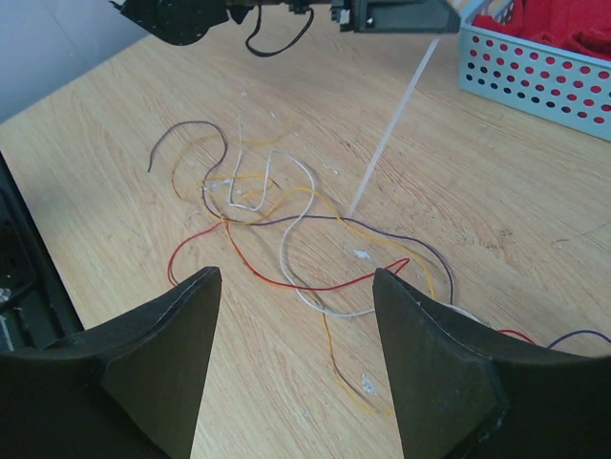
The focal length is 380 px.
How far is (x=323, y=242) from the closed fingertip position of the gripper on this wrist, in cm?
21.9

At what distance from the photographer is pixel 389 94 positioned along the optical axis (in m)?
0.461

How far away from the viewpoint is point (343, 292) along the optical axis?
33.6 centimetres

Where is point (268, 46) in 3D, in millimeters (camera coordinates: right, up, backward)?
(-60, 282, -568)

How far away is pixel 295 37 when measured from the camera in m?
0.568

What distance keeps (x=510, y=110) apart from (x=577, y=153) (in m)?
0.084

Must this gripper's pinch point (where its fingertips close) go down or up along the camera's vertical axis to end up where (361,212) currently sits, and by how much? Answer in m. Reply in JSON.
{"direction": "up", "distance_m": 0.037}

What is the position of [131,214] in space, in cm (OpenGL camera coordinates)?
(-20.5, 2.0, -43.5)

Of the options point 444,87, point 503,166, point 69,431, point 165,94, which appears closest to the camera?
point 69,431

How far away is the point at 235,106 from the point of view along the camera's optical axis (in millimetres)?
506

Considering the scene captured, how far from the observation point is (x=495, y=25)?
1.324 ft

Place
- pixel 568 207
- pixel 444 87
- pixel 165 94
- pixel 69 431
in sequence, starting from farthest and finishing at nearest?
pixel 165 94 > pixel 444 87 > pixel 568 207 > pixel 69 431

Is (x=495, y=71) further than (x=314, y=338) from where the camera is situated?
Yes

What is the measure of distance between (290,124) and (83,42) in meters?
0.473

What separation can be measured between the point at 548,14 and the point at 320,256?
378mm

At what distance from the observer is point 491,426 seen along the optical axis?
0.194ft

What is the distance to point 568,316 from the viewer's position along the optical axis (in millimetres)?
290

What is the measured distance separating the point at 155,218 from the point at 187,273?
0.296 feet

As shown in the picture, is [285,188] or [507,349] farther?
[285,188]

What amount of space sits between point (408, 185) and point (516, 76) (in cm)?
15.5

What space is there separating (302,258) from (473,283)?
6.05 inches

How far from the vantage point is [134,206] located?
1.448 feet

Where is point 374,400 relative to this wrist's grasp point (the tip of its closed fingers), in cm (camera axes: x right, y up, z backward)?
(5.7, -11.0, -13.5)

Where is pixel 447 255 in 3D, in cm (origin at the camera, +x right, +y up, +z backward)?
(12.5, -2.1, -33.6)

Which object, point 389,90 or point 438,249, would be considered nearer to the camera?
point 438,249

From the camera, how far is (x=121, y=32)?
69.0cm

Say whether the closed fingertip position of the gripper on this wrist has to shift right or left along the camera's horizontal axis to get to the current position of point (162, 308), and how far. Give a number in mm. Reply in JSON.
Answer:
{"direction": "left", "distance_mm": 33}
